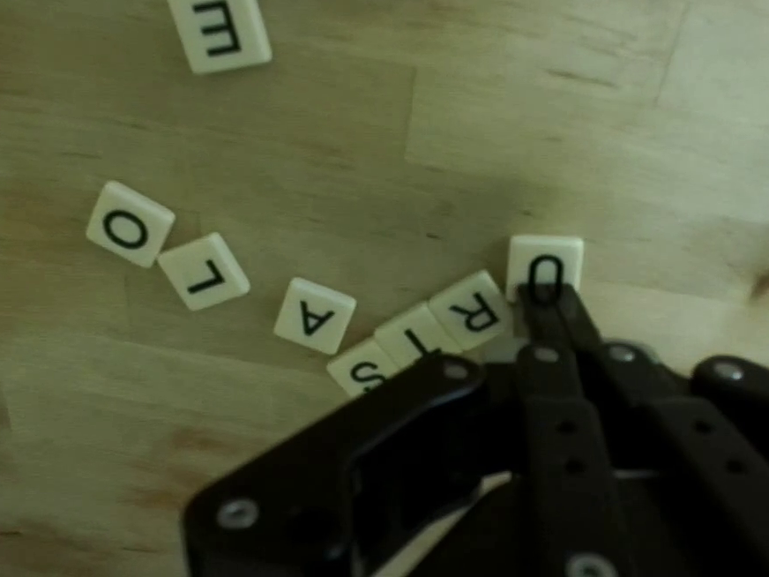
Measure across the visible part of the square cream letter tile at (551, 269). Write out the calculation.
True size ≈ 1.9 cm
Edge pixels: (507, 268), (581, 270)
Apparent size = √((581 − 507)² + (270 − 268)²) = 74 px
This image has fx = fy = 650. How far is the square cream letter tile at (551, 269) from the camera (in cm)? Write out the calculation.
Depth = focal length × true size ÷ apparent size = 650 × 1.9 ÷ 74 = 16.7 cm
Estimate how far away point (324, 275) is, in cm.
17.7
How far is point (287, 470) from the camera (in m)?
0.094
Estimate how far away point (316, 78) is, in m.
0.152
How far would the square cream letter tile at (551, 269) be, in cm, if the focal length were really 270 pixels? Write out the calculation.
Depth = focal length × true size ÷ apparent size = 270 × 1.9 ÷ 74 = 6.9 cm
